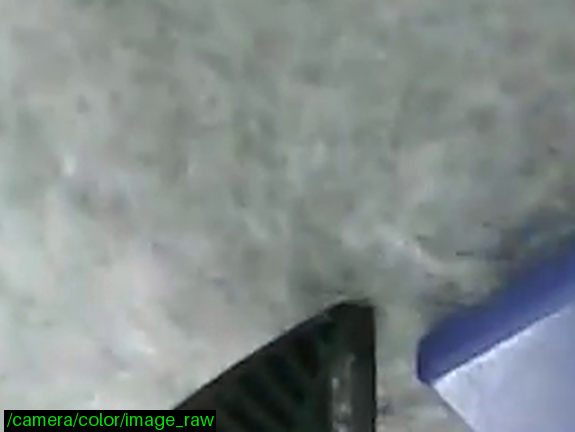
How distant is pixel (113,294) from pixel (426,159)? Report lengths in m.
0.041 metres.

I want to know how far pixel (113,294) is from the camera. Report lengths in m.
0.121 metres.

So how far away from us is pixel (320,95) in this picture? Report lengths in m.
0.105 metres.

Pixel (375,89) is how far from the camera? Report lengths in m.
0.103 metres.

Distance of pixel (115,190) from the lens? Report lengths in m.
0.115 metres.

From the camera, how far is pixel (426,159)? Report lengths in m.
0.106 metres.

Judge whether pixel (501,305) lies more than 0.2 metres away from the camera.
No.

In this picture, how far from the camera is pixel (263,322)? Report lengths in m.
0.120 metres.

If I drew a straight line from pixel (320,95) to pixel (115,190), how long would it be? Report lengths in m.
0.026 metres.

